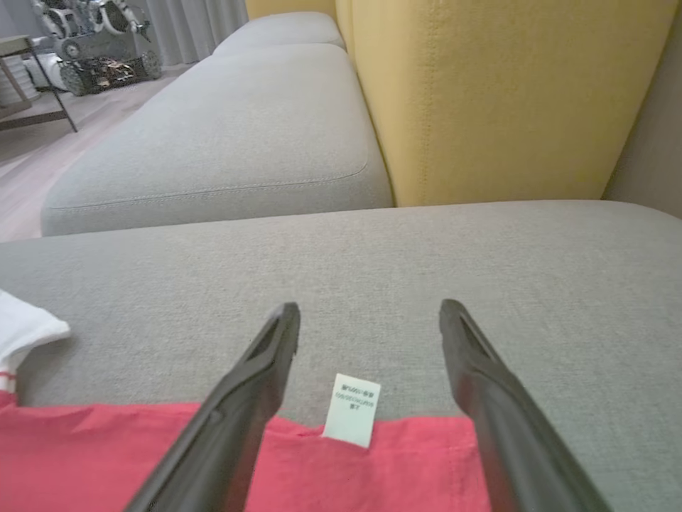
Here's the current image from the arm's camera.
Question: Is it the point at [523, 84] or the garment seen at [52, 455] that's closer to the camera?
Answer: The garment seen at [52, 455], I think.

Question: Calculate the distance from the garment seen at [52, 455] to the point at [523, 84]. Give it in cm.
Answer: Around 51.9 cm, point to point.

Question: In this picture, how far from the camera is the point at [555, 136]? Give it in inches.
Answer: I'd estimate 17.2 in.

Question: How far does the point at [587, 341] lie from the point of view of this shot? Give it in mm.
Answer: Close to 211 mm.

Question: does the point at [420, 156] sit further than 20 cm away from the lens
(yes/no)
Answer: yes

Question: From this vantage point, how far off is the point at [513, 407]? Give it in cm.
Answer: Maybe 6.6 cm.

